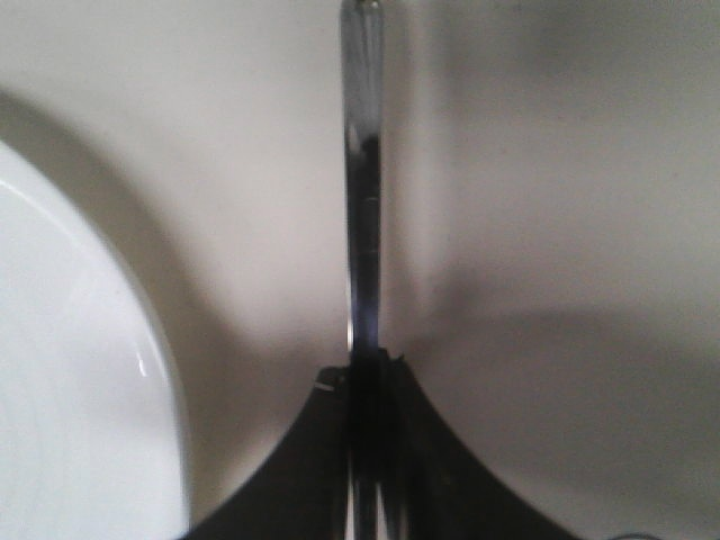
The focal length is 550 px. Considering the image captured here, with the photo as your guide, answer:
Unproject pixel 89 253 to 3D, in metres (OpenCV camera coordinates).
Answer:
(-0.061, -0.001, 0.128)

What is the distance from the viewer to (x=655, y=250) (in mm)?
125

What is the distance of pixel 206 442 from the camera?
138 mm

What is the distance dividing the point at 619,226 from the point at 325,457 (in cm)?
8.6

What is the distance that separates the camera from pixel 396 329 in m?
0.132

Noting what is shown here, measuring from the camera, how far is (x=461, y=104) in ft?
0.416

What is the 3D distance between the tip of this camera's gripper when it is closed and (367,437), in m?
0.010

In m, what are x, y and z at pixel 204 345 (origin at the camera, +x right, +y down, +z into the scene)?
(-0.037, 0.022, 0.136)

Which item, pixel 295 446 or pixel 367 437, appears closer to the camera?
pixel 295 446

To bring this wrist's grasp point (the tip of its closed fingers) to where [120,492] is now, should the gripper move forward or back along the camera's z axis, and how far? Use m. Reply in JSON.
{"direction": "forward", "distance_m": 0.019}

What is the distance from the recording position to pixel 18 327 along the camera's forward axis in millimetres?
139

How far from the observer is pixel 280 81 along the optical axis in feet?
0.429

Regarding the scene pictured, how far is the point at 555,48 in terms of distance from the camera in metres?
0.124

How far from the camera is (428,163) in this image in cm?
12.9

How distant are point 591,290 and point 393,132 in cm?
5.8

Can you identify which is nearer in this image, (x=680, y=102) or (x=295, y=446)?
(x=295, y=446)

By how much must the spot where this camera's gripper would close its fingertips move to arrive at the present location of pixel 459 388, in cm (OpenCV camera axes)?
(2.1, -0.1, 1.4)

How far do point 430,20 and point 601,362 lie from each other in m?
0.087

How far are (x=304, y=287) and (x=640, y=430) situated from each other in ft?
0.275

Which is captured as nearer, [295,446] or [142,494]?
[295,446]

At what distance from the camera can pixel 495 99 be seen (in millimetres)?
126

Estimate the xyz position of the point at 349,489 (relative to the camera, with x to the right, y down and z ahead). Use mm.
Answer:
(-1, 37, 88)

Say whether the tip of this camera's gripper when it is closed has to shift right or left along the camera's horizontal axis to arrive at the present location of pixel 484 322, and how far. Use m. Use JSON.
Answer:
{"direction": "right", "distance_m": 0.027}

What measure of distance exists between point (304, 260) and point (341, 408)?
0.048m

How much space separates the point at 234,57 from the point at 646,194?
0.325 feet
